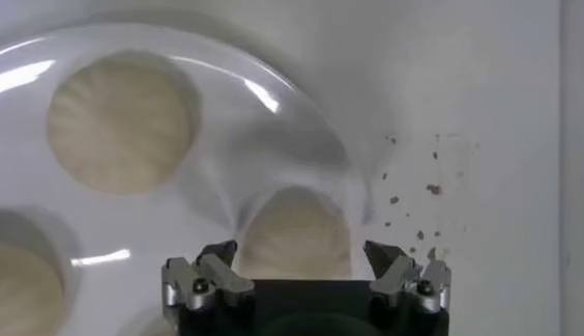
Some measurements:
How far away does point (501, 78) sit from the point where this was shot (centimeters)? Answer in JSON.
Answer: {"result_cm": 30.9}
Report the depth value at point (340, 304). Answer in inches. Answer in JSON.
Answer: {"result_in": 5.9}
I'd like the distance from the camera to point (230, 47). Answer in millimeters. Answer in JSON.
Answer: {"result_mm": 229}
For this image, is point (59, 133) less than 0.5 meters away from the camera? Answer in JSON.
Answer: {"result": true}
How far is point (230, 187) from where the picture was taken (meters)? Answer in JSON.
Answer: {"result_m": 0.241}
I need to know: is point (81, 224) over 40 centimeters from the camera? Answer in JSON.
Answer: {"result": false}
